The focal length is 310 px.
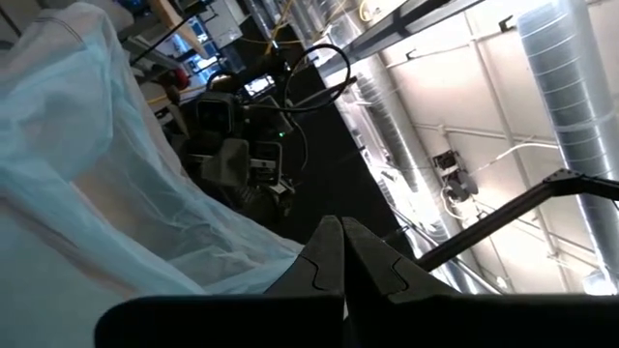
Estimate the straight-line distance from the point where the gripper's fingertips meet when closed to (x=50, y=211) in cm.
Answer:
12.4

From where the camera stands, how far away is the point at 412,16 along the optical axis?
1888 mm

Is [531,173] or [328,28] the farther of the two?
[328,28]

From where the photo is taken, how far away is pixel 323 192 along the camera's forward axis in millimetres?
2488

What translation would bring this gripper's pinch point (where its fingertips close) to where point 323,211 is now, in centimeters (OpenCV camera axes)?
(8.2, 25.6, 238.5)

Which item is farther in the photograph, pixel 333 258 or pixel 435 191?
pixel 435 191

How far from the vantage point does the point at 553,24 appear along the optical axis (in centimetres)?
153.9

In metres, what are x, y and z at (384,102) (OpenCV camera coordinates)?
(0.989, -1.004, 4.268)

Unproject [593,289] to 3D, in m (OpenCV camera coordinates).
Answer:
(2.080, 0.835, 2.292)

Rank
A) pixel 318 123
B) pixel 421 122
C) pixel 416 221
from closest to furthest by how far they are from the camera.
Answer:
pixel 318 123, pixel 421 122, pixel 416 221

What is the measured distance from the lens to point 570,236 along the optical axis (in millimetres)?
2728

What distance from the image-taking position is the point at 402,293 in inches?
2.25

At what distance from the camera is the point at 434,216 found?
4468 millimetres

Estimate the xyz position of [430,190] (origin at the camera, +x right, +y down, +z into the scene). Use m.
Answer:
(1.680, 0.202, 4.417)

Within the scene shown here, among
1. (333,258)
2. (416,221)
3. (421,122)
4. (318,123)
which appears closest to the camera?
(333,258)

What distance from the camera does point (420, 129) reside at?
4249 mm

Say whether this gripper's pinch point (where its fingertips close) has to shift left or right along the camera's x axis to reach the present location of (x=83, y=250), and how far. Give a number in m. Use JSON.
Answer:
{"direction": "left", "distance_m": 0.113}

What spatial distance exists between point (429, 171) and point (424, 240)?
1037mm

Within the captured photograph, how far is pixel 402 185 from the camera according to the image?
4.77m

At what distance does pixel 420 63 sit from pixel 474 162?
1.26 metres

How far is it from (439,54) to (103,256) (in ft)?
11.36

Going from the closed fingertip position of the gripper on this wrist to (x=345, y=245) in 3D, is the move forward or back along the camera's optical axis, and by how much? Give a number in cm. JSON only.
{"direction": "back", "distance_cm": 2.4}

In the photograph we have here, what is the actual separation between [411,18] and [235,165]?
75.79 inches

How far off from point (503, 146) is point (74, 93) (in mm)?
3365

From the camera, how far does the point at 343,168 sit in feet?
8.29

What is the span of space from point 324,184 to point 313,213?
24.3cm

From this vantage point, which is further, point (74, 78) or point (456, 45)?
point (456, 45)
